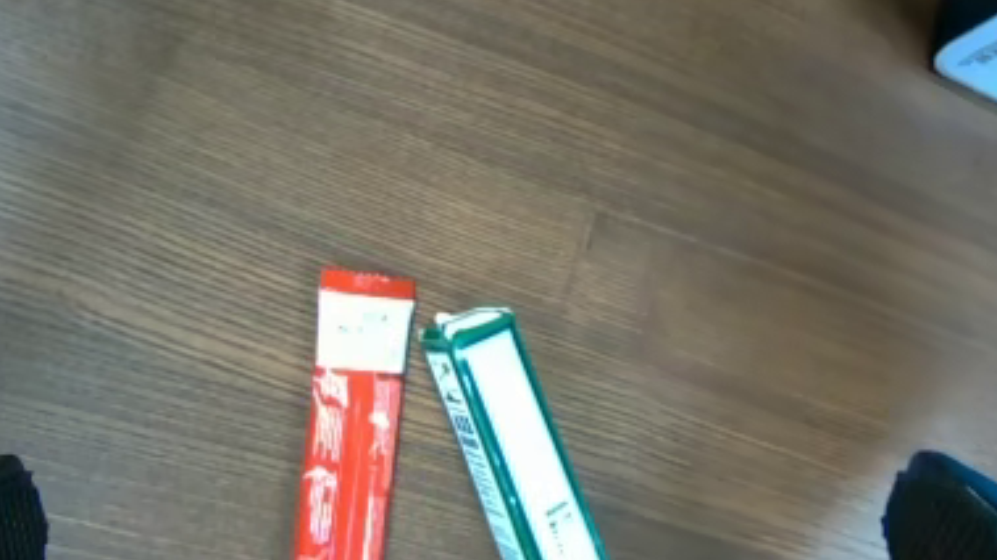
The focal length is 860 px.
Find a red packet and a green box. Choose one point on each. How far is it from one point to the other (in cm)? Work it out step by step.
Red packet: pixel (366, 303), depth ≈ 28.9 cm
Green box: pixel (548, 537), depth ≈ 26.8 cm
Difference across the image ≈ 9.3 cm
Depth difference = 28.9 - 26.8 = 2.1 cm
Distance = √(difference across the image² + depth difference²) = √(9.3² + 2.1²) = 9.5 cm
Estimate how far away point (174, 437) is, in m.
0.273
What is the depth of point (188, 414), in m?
0.275
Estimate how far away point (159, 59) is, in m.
0.289
